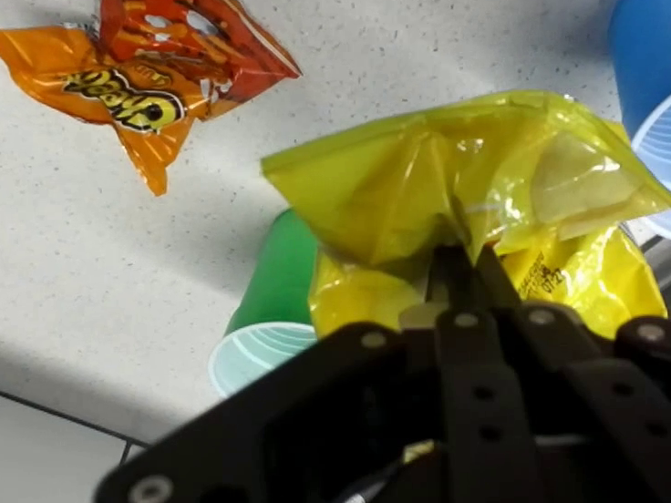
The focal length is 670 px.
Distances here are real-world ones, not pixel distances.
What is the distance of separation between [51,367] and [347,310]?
0.49 metres

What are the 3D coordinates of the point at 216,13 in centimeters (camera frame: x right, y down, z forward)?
(-5.9, -11.8, 32.5)

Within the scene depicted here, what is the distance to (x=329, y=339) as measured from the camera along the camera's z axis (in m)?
0.12

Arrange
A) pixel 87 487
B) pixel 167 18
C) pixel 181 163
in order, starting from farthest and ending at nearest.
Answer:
1. pixel 87 487
2. pixel 181 163
3. pixel 167 18

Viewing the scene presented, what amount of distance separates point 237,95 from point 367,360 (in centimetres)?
25.7

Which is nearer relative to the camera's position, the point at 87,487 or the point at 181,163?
the point at 181,163

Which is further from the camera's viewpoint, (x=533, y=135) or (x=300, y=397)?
(x=533, y=135)

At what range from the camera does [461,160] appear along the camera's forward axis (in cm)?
15.8

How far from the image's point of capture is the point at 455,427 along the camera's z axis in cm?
8.9

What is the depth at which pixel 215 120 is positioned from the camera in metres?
0.40

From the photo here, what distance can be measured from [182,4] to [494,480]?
0.29 metres

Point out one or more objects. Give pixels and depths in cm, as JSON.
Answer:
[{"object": "yellow bag", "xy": [386, 173], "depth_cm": 16.2}]

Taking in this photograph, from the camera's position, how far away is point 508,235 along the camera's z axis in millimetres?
161

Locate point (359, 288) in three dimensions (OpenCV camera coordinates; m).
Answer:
(0.006, 0.009, 0.172)

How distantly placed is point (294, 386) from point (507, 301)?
2.03 inches

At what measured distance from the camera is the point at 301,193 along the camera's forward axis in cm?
16.9

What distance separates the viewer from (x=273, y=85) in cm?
35.9

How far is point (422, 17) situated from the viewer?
1.122 feet
